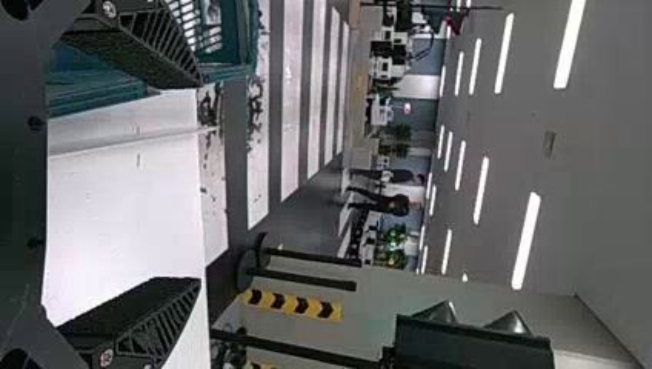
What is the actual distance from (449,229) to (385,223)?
311.2 cm

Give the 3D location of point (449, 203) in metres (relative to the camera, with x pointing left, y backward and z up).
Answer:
(-3.413, -9.198, -0.575)

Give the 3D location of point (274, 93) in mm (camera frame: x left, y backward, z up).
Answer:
(440, -2842, 768)

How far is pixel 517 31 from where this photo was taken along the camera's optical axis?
5154 mm

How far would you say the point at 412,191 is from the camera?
1271.8 cm

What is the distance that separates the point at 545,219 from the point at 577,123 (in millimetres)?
1038

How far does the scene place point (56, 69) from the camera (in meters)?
0.328

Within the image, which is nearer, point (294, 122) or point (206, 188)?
point (206, 188)

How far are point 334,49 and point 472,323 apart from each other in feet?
13.189

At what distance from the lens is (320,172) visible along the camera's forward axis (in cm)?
492.0

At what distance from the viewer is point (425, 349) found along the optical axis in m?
1.611

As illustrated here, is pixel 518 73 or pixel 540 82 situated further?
pixel 518 73

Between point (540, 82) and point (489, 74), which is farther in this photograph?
point (489, 74)

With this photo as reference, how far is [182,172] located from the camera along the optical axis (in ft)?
1.788

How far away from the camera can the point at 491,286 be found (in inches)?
114.90

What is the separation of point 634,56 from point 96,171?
11.196 ft

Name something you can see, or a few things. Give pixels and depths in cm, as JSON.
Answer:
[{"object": "pale wall", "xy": [415, 283], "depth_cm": 294.3}, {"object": "grey ceiling", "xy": [600, 154], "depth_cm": 270.7}]

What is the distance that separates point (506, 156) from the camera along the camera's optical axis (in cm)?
505.7
